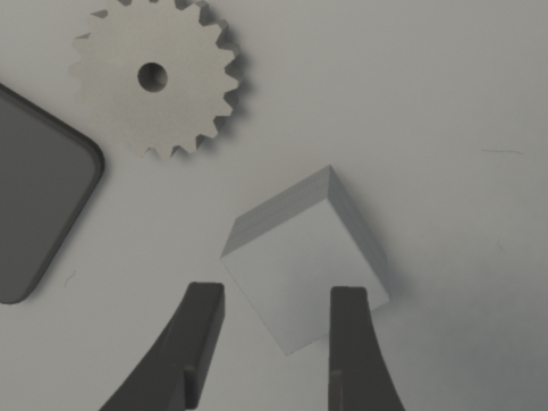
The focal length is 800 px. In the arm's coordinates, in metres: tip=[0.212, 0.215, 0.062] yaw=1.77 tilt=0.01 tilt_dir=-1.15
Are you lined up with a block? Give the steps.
Block: pixel (304, 258)
Going straight down, the gripper lands at: (305, 160)
Offset right in the picture ≈ 0.002 m
Offset up in the picture ≈ -0.020 m
Picture right, in the arm's axes = (cos(yaw), sin(yaw)) = (cos(1.77), sin(1.77)) = (-0.198, 0.980)
Picture up, in the arm's axes = (-sin(yaw), cos(yaw)) = (-0.980, -0.198)
Move = offset right × picture right + offset up × picture up = 0.002 × (-0.198, 0.980) + (-0.020) × (-0.980, -0.198) = (0.019, 0.006) m
Goal = tip + move = (0.212, 0.215) + (0.019, 0.006) = (0.231, 0.221) m
Distance to move = √(0.019² + 0.006²) = 0.01992 m
Lined up (within 0.02 m)? 0.01992 < 0.02, so yes
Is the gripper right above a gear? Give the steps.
Gear: pixel (133, 84)
Going straight down, the gripper lands at: (305, 160)
Offset right in the picture ≈ -0.053 m
Offset up in the picture ≈ 0.026 m
Picture right, in the arm's axes = (cos(yaw), sin(yaw)) = (cos(1.77), sin(1.77)) = (-0.198, 0.980)
Picture up, in the arm's axes = (-sin(yaw), cos(yaw)) = (-0.980, -0.198)
Move = offset right × picture right + offset up × picture up = -0.053 × (-0.198, 0.980) + 0.026 × (-0.980, -0.198) = (-0.015, -0.057) m
Goal = tip + move = (0.212, 0.215) + (-0.015, -0.057) = (0.197, 0.158) m
Distance to move = √((-0.015)² + (-0.057)²) = 0.059 m
Lined up (within 0.02 m)? 0.059 ≥ 0.02, so no
